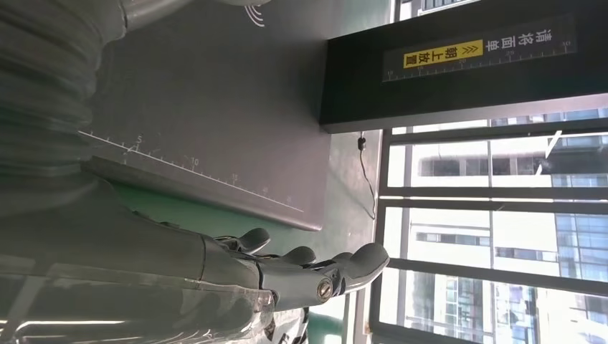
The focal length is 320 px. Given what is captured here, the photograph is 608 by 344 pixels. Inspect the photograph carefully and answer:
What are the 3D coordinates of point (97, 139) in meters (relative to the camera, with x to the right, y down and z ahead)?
(-0.132, -0.021, 0.205)

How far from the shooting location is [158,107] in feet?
0.793

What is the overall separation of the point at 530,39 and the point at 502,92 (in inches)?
2.56

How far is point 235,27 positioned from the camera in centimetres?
31.6

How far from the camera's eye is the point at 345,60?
475 millimetres

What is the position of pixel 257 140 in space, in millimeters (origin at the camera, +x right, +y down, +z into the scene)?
(-49, -33, 344)

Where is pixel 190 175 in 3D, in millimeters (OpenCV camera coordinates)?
(-94, 3, 269)

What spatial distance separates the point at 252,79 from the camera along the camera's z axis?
0.337 m

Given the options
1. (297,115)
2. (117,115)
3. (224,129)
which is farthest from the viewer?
(297,115)

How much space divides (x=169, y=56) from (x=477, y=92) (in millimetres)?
331

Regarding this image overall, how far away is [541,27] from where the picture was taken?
13.65 inches

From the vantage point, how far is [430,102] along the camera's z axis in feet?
1.302

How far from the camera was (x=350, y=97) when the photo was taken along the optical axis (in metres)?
0.456

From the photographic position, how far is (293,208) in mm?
408

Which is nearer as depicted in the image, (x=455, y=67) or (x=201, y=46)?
(x=201, y=46)

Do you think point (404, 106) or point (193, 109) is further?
point (404, 106)

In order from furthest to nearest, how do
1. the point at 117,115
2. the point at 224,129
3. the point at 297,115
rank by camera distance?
the point at 297,115 > the point at 224,129 > the point at 117,115

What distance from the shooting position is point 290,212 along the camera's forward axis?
40.2 centimetres

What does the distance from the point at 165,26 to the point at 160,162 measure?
4.18 inches

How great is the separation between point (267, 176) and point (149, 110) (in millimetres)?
153

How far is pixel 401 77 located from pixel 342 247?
1.131 feet

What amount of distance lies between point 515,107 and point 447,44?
0.375 feet

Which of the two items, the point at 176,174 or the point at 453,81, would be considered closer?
the point at 176,174
